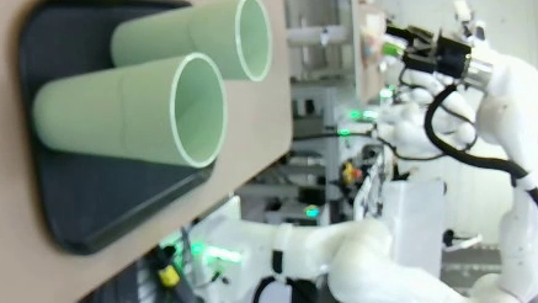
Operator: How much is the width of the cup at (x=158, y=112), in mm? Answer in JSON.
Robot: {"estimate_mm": 71}
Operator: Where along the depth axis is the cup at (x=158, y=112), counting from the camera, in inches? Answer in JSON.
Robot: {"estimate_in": 12.1}
